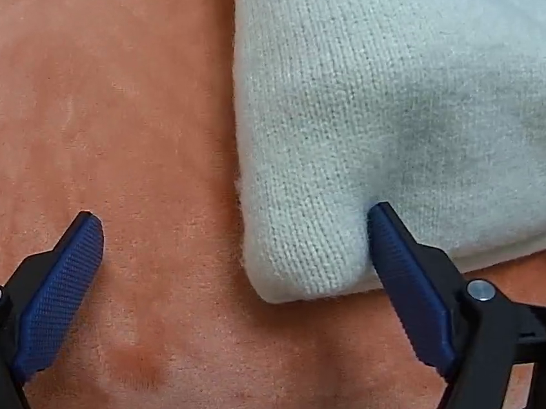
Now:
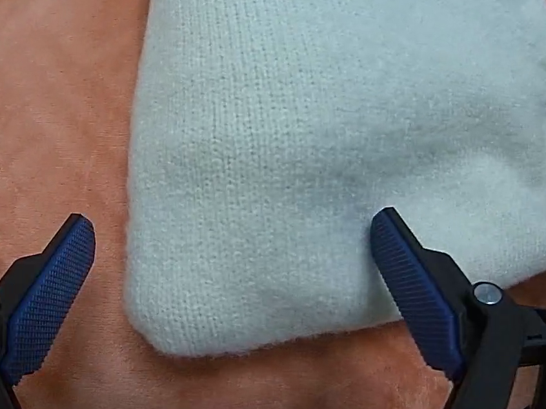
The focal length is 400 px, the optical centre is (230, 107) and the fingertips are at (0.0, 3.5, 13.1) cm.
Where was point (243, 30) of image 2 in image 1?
out of view
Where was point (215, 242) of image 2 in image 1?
[351, 171]
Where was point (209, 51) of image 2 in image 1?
out of view
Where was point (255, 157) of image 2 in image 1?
[376, 84]
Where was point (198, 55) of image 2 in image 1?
[304, 4]
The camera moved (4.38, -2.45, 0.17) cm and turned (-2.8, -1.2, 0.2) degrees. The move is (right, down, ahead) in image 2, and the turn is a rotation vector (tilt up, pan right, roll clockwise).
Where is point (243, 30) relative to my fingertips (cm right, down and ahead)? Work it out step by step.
Same point in image 1: out of view, so can't triangulate
Depth by eye: about 14.0 cm
Right of the camera = (x - centre x) * depth / focal length = (243 - 230) * 14.0 / 400 = 0.5 cm
Down from the camera = (y - centre y) * depth / focal length = (30 - 107) * 14.0 / 400 = -2.7 cm
Offset = (right, down, depth) - fingertips = (0.5, -2.7, 14.0) - (0.0, 3.5, 13.1) = (0.5, -6.2, 0.9) cm
Would the fingertips close on that exact spot? no
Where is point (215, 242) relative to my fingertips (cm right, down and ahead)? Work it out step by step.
Same point in image 1: (351, 171)
Lens distortion: small
Corrected for the turn = (351, 171) rotated by (2.8, 1.2, -0.2) degrees = (360, 151)
Disparity in x = 360 - 215 = 145 px
Pixels from centre = 360 - 230 = 130 px
Depth = (focal length * move right - pixels from centre * move ahead) / disparity = (400 * 4.38 - 130 * 0.17) / 145 = (1752 - 22.1) / 145 = 1729.9 / 145 = 11.9 cm
Right of the camera: about -0.5 cm
Down from the camera: about 4.2 cm
Offset = (right, down, depth) - fingertips = (-0.5, 4.2, 11.9) - (0.0, 3.5, 13.1) = (-0.5, 0.7, -1.2) cm
Would the fingertips close on that exact spot? yes
